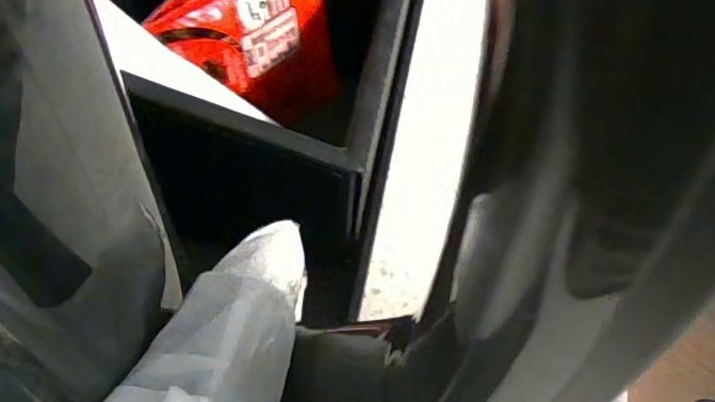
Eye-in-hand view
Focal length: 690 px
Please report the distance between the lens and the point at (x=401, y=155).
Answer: 315 millimetres
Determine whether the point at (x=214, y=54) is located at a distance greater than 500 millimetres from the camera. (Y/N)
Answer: N
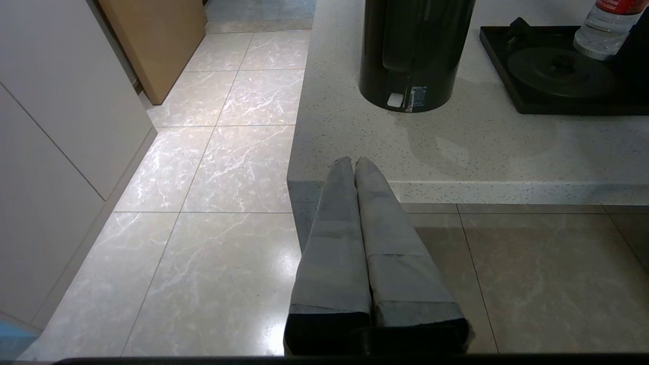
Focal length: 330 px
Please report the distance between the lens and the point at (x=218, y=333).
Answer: 1090 millimetres
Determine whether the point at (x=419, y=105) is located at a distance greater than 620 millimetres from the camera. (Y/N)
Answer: N
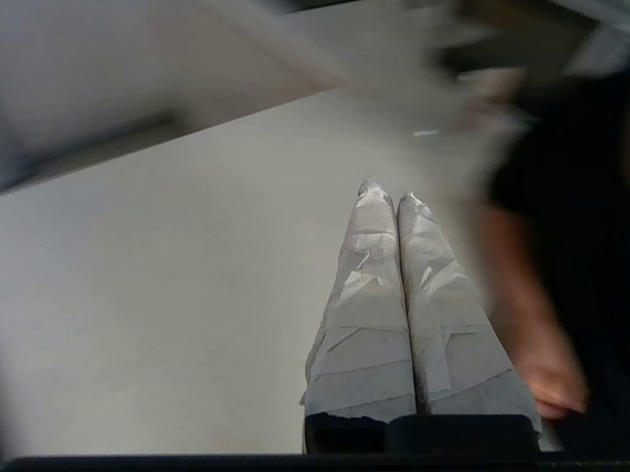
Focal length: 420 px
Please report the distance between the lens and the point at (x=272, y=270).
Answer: 589 millimetres
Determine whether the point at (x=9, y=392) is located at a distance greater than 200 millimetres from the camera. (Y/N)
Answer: Y
